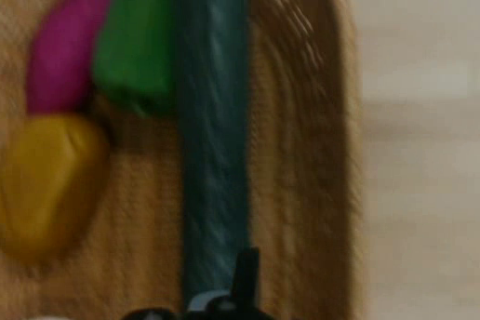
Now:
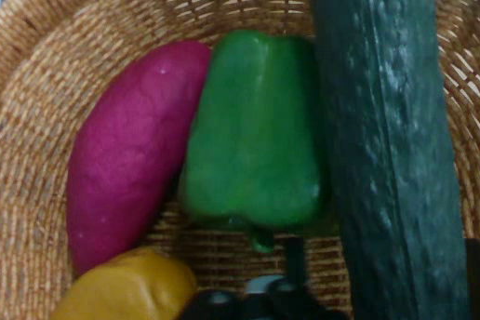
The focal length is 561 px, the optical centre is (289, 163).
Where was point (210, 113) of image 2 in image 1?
[114, 19]
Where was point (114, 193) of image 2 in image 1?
[54, 74]
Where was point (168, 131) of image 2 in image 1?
[93, 34]
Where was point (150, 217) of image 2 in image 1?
[81, 94]
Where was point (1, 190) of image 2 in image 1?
out of view
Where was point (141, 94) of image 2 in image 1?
[77, 7]
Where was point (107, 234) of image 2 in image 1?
[49, 101]
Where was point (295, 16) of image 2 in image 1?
out of view
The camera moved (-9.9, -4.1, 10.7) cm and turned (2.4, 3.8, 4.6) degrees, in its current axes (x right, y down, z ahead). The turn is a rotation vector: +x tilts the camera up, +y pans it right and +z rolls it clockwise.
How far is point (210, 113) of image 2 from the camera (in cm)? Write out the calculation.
In image 1: (114, 19)
Lens distortion: small
Without the rotation = (114, 19) rotated by (-2.4, -3.8, -4.6) degrees = (64, 57)
Shift in x = 64 - 210 = -146 px
Pixels from centre = 64 - 289 = -225 px
Depth = (focal length × move right - pixels from centre × move ahead) / shift = (561 × (-9.9) - (-225) × 10.7) / (-146) = (-5553.9 - (-2407.5)) / (-146) = -3146.4 / (-146) = 21.6 cm
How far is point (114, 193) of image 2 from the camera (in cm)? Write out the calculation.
In image 1: (54, 74)
Lens distortion: small
Without the rotation = (54, 74) rotated by (-2.4, -3.8, -4.6) degrees = (5, 117)
Shift in x = 5 - 114 = -109 px
Pixels from centre = 5 - 289 = -284 px
Depth = (focal length × move right - pixels from centre × move ahead) / shift = (561 × (-9.9) - (-284) × 10.7) / (-109) = (-5553.9 - (-3038.8)) / (-109) = -2515.1 / (-109) = 23.1 cm
